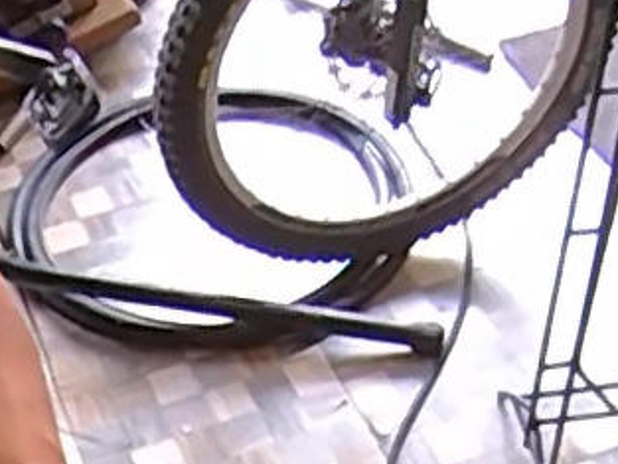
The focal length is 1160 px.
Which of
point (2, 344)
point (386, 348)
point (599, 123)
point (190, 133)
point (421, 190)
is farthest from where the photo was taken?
point (421, 190)

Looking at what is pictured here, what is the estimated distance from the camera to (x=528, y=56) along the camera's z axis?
2.205 metres

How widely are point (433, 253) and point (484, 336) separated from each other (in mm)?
170

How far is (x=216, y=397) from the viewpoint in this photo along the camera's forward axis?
1700mm

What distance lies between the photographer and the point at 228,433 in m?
1.654

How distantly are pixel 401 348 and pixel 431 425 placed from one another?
15.0 centimetres

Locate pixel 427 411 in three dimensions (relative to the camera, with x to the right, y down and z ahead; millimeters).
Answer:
(172, 262, 1681)

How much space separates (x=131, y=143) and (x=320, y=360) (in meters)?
0.620

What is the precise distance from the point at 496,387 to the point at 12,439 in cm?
138.0

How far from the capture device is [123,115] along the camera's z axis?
2.145 m

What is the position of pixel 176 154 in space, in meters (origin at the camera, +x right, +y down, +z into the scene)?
(-0.180, -0.103, 1.581)

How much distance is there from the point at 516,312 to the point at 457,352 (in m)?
0.180

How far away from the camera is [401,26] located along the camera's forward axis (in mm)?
1525

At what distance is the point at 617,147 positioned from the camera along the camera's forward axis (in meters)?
1.225

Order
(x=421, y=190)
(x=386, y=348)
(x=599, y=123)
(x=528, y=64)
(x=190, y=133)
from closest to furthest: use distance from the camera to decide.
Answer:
(x=599, y=123) → (x=190, y=133) → (x=386, y=348) → (x=421, y=190) → (x=528, y=64)

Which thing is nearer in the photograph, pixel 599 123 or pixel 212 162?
pixel 599 123

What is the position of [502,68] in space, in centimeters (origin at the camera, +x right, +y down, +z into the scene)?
(37.2, -31.4, 228.6)

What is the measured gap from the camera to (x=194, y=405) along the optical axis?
1.686 m

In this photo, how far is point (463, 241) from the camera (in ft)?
6.307

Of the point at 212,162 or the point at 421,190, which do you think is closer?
the point at 212,162

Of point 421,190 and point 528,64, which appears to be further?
point 528,64

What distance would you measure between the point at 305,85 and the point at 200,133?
2.569 feet

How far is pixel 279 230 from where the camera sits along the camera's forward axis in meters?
1.747
